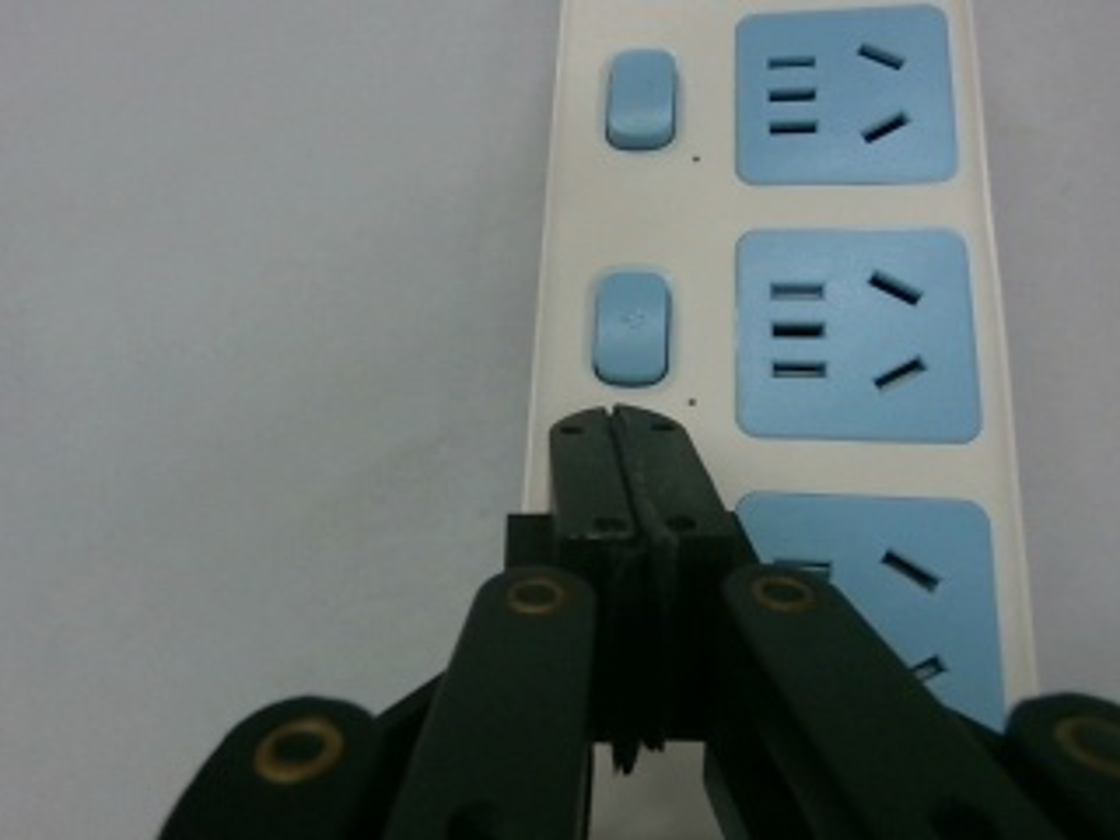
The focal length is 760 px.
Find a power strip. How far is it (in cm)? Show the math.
Location: (775, 306)
Edge pixels: (537, 364), (1006, 364)
Size in the image = 1006 − 537 = 469 px
True size ≈ 6.9 cm
Depth = focal length × true size / size in the image = 760 × 6.9 / 469 = 11.2 cm
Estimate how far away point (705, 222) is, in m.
0.122
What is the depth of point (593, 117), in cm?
13.0
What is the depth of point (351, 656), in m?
0.140
